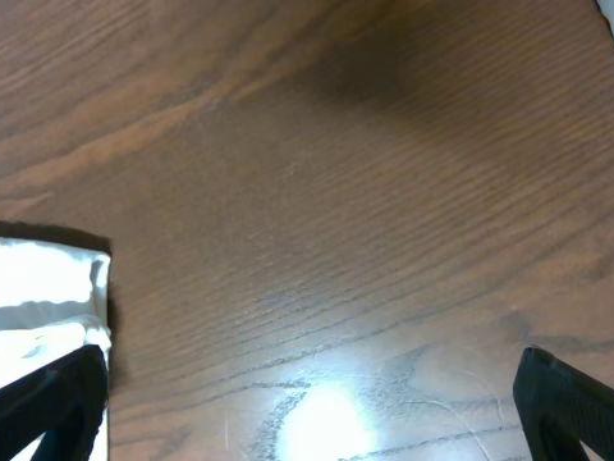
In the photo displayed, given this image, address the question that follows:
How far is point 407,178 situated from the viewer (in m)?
0.239

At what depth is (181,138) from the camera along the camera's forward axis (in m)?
0.261

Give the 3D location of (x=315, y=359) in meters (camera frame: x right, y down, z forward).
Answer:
(0.005, 0.078, 0.253)

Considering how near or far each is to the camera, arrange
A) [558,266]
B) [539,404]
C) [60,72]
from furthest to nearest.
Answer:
[60,72], [558,266], [539,404]

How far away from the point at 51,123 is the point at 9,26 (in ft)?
0.242

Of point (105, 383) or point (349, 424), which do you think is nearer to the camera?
point (105, 383)

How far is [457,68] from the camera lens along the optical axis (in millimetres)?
232

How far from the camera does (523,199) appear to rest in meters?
0.229

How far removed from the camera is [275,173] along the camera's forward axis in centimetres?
25.2

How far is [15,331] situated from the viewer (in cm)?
28.4

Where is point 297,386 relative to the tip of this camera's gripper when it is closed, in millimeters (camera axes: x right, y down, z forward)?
(-6, 61, 161)

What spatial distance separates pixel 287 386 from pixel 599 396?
0.208 meters

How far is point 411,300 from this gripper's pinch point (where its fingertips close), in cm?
15.9

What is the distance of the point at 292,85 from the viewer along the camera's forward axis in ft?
0.814

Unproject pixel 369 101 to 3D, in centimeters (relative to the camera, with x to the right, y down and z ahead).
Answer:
(3.6, -7.5, 24.1)

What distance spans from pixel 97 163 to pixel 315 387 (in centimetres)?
20.1

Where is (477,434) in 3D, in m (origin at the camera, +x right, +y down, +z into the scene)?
(0.099, 0.119, 0.239)

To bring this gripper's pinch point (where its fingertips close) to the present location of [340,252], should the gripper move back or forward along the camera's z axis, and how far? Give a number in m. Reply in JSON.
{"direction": "forward", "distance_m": 0.153}

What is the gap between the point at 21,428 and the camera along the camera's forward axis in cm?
6.9

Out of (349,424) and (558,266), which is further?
(349,424)

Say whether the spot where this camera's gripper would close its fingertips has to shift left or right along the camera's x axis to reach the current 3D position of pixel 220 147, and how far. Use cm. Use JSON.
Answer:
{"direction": "left", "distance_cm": 5.4}

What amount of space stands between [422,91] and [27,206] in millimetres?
269

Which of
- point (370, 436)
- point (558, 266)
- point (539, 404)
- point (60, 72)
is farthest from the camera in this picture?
point (60, 72)

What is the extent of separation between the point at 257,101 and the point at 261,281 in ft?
0.359

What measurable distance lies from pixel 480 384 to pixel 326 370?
0.089 metres

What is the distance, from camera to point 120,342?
0.275 m

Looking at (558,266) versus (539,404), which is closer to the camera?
(539,404)
